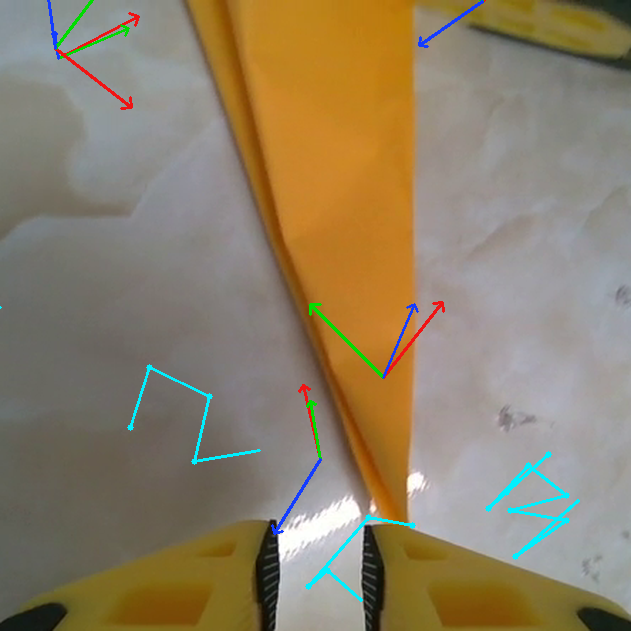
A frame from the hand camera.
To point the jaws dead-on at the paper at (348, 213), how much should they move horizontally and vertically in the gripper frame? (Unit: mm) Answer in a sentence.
Slide 5 mm right and 45 mm up.
